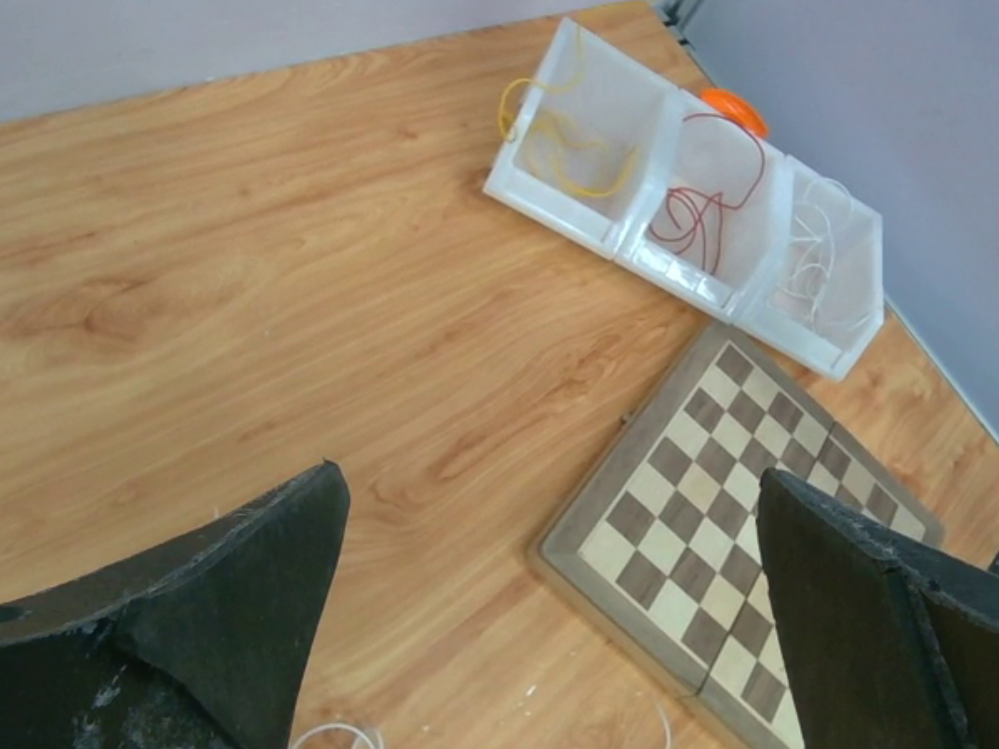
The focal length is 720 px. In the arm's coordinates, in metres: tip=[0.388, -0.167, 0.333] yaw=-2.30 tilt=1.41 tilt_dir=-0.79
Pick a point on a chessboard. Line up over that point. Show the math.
Chessboard: pixel (647, 549)
Where the gripper would land: (336, 680)
Gap right in the image ~ 0.195 m
Gap up in the image ~ 0.095 m
Image right, in the arm's axes = (cos(yaw), sin(yaw)) = (cos(-2.30), sin(-2.30)) = (-0.666, -0.746)
Image up, in the arm's axes = (-sin(yaw), cos(yaw)) = (0.746, -0.666)
Move = gap right * image right + gap up * image up = 0.195 * (-0.666, -0.746) + 0.095 * (0.746, -0.666) = (-0.059, -0.209) m
New position = tip + move = (0.388, -0.167) + (-0.059, -0.209) = (0.329, -0.376) m
Length of the move = sqrt((-0.059)**2 + (-0.209)**2) = 0.217 m
Lined up already (within 0.02 m)? 0.217 >= 0.02, so no
